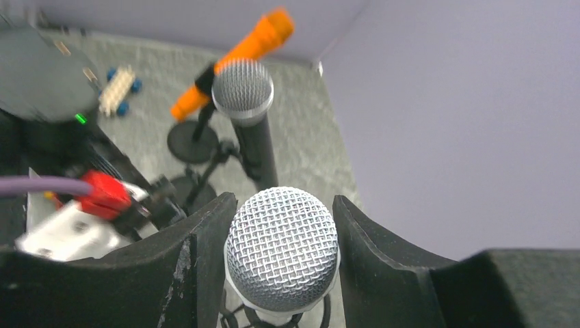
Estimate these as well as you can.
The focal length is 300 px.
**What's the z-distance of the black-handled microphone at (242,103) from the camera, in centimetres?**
Roughly 25.0 cm

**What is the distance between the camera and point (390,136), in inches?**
Roughly 29.5 in

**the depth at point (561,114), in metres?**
Roughly 0.468 m

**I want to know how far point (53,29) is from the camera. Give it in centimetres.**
Roughly 61.2 cm

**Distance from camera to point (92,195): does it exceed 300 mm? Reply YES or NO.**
NO

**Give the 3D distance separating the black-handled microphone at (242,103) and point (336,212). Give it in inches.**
Roughly 5.9 in

